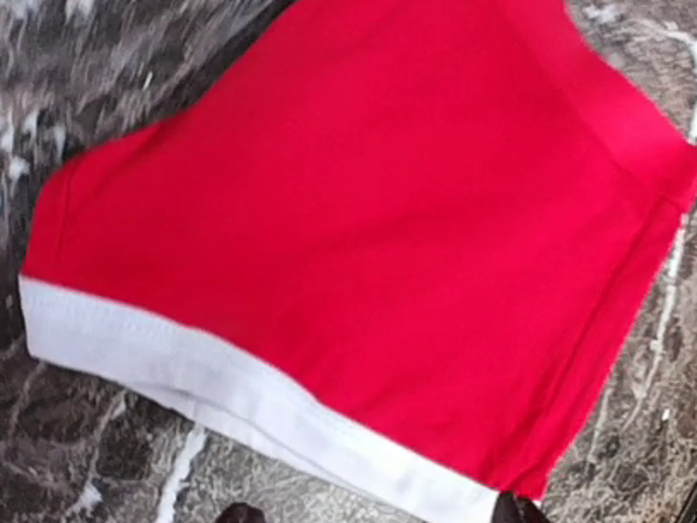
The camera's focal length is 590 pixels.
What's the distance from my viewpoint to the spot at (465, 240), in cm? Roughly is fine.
20
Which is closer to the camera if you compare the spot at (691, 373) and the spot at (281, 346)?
spot at (281, 346)
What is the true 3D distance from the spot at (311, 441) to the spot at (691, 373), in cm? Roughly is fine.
17
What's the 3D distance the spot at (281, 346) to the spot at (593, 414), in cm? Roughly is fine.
13
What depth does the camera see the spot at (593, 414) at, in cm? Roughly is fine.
22
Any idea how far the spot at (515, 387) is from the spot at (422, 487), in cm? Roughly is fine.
5
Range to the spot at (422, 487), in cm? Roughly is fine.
19
